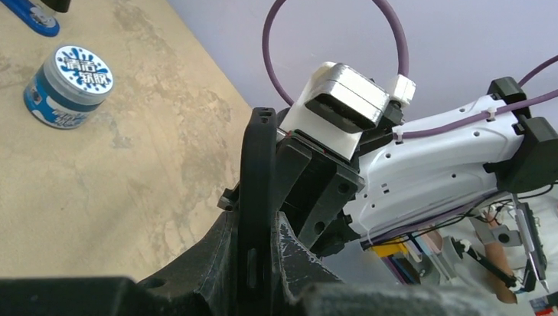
Taking 58 cm as the threshold, is the blue-lidded jar located at (66, 86) beyond it from the camera? -> No.
What's the camera's distance to the phone located at (256, 166)? Report lengths in cm. Roughly is fine. -> 12
Estimate how far from the lens point (180, 159) is. Report lengths in cm. Roughly is fine. -> 49
Distance between the blue-lidded jar located at (66, 86) and the phone located at (256, 166) please
Report lengths in cm. Roughly is fine. -> 29
Estimate depth: point (24, 255). Report lengths in cm. Roughly is fine. -> 28
